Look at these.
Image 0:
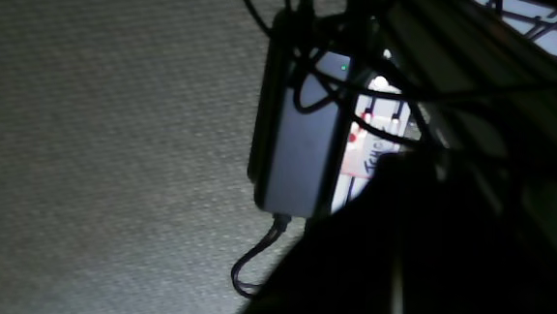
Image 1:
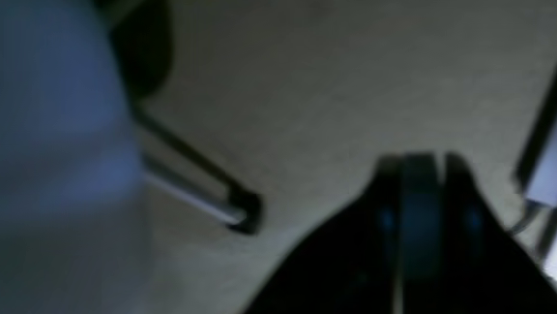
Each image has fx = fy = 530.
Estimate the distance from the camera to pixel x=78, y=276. 50.9 cm.
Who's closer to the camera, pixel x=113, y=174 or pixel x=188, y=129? Pixel x=113, y=174.
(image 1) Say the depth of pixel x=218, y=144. 102.6 cm.
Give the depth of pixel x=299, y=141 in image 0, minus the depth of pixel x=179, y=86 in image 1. -43.5 cm.
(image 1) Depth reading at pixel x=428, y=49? 83.6 cm.
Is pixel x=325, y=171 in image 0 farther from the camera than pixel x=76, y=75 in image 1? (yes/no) Yes.
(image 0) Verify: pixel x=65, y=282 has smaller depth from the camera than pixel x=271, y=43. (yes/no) No.
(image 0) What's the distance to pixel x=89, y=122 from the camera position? 67.2 cm.
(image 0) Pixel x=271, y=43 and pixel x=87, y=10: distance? 18.3 cm.
